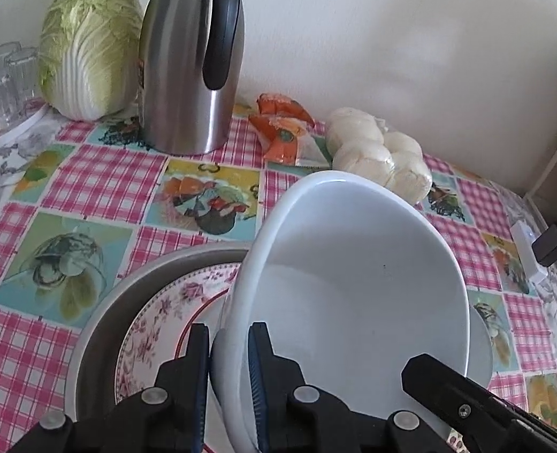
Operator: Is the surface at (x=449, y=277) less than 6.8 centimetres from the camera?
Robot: No.
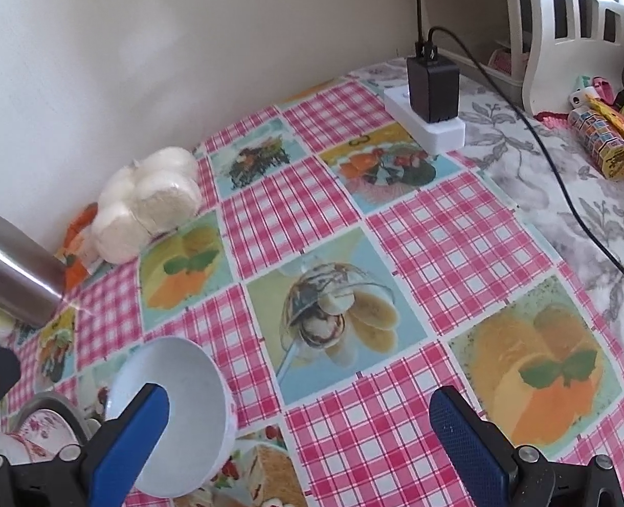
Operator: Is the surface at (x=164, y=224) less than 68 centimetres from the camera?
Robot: Yes.
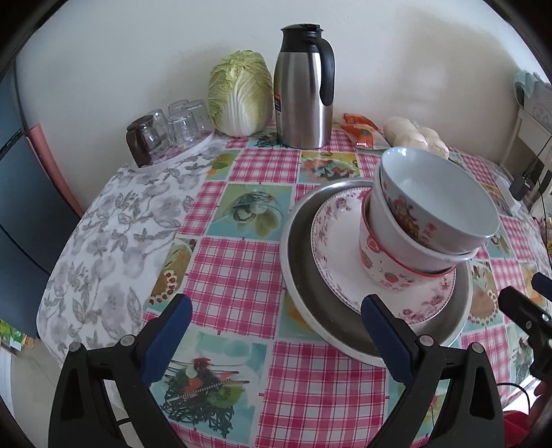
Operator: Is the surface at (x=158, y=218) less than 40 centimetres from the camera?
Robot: Yes.
